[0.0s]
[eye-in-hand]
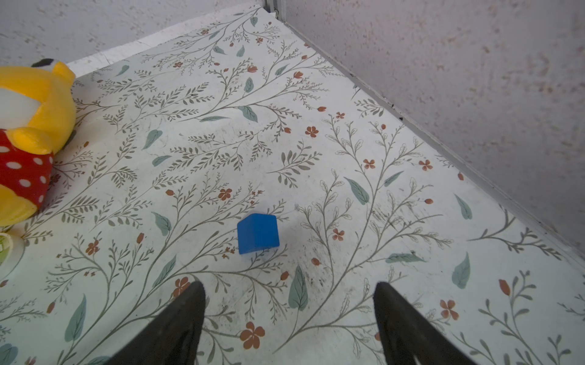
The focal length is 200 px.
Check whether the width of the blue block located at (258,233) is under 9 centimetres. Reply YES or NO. YES
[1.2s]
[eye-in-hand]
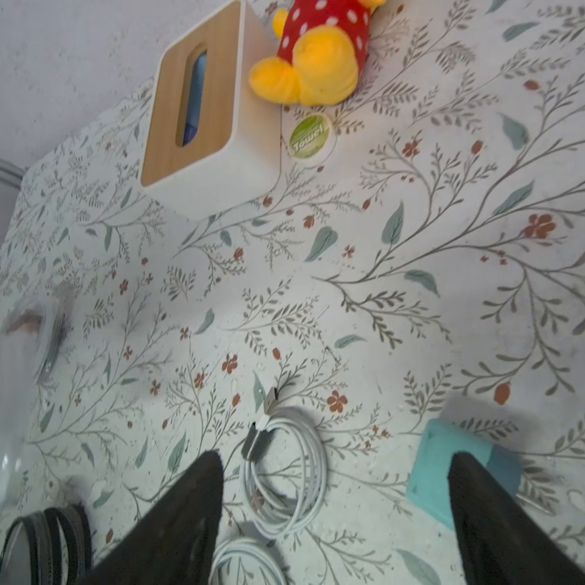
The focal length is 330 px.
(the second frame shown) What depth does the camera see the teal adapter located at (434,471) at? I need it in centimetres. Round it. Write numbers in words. Sixteen centimetres
